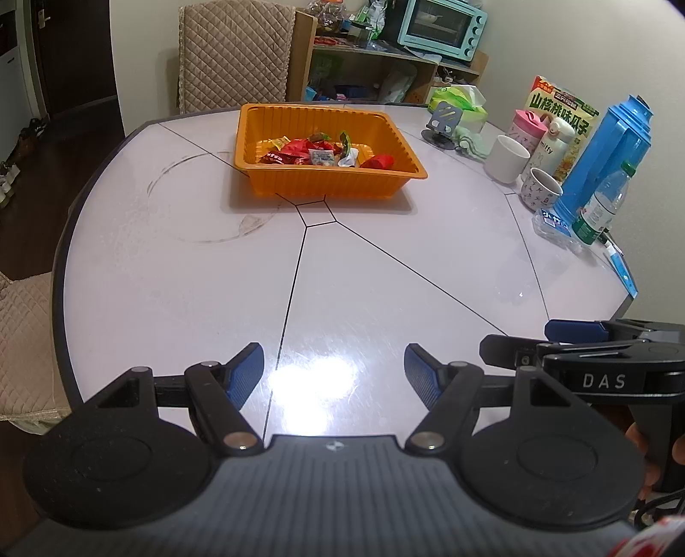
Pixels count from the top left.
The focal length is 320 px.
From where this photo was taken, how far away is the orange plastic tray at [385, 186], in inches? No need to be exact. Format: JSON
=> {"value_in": 18}
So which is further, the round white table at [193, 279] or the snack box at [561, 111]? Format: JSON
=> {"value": "snack box"}
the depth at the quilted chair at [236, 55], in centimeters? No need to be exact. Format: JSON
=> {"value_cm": 96}
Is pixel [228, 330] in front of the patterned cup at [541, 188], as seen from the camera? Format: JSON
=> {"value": true}
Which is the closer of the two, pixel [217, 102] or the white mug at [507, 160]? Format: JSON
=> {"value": "white mug at [507, 160]"}
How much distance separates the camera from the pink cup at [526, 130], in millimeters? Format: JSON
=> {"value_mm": 599}
